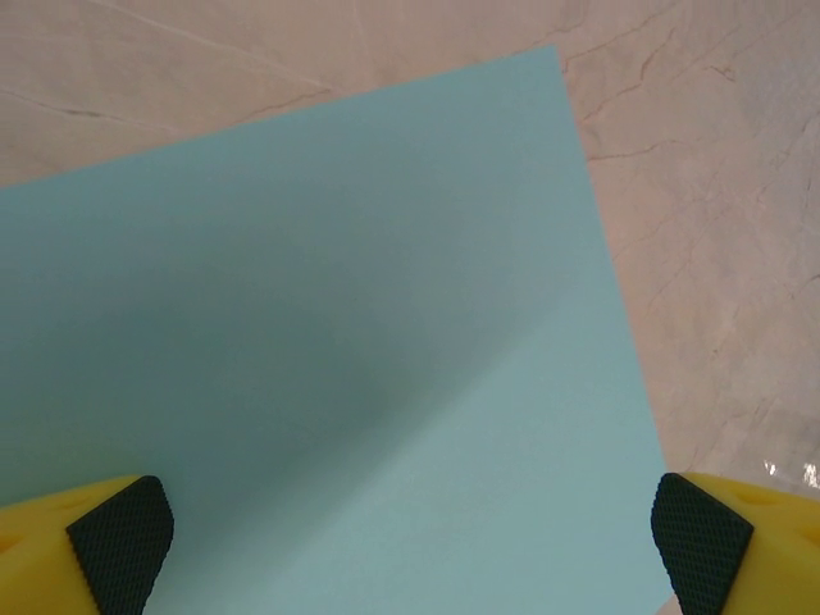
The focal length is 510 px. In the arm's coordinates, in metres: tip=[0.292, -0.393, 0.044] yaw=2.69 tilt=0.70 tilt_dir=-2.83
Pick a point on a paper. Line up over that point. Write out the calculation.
Paper: at (337, 317)
Going straight down, the gripper lands at: (348, 465)
Gap right in the image ≈ -0.003 m
Gap up in the image ≈ 0.034 m
Image right, in the arm's axes = (cos(yaw), sin(yaw)) = (cos(2.69), sin(2.69)) = (-0.900, 0.436)
Image up, in the arm's axes = (-sin(yaw), cos(yaw)) = (-0.436, -0.900)
Move = gap right × image right + gap up × image up = -0.003 × (-0.900, 0.436) + 0.034 × (-0.436, -0.900) = (-0.012, -0.032) m
Goal = tip + move = (0.292, -0.393) + (-0.012, -0.032) = (0.280, -0.425) m
Length of the move = √((-0.012)² + (-0.032)²) = 0.034 m
Lined up before the move (within 0.02 m)? 0.034 ≥ 0.02, so no
